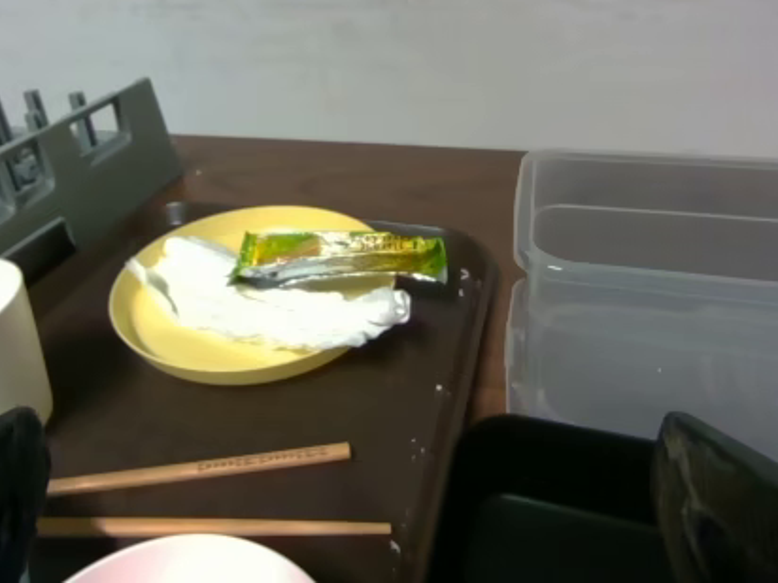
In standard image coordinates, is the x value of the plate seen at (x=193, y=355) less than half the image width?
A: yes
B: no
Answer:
A
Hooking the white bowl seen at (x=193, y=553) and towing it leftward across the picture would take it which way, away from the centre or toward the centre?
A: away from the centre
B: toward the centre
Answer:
A
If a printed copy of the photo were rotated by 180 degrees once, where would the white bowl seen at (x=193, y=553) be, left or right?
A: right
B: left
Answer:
A
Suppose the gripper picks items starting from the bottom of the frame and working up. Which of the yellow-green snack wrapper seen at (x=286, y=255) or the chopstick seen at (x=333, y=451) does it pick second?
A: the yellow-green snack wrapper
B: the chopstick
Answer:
A
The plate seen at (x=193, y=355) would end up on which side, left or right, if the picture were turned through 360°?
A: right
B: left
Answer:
B
